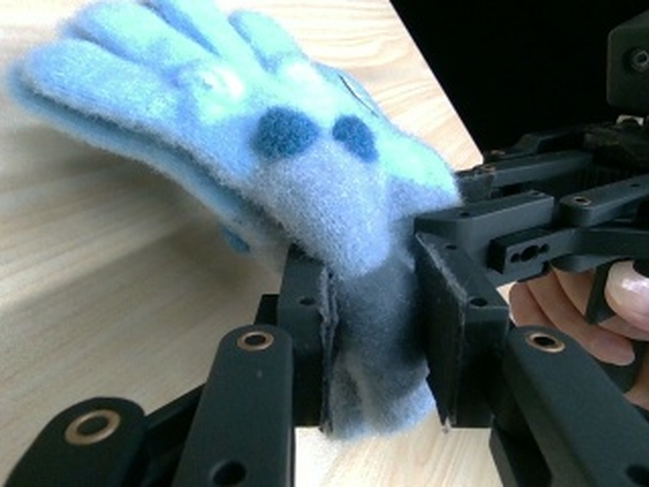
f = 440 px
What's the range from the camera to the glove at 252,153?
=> Around 3.5 in.
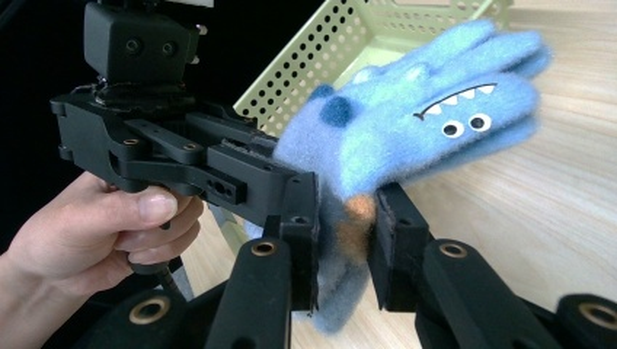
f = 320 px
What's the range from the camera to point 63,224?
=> Around 6.1 in.
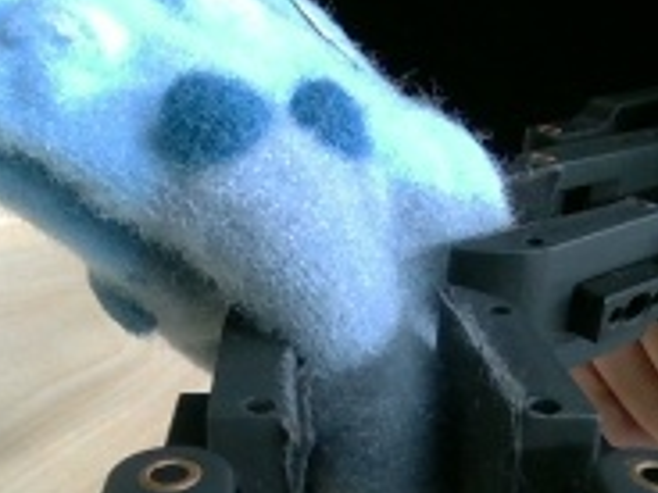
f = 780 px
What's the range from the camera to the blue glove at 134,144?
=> Around 3.2 in.
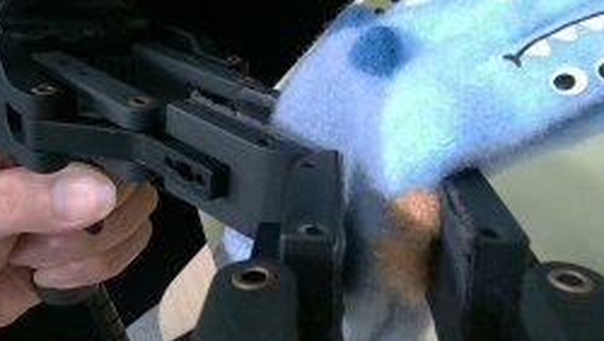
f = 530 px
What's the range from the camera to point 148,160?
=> Around 5.1 in.
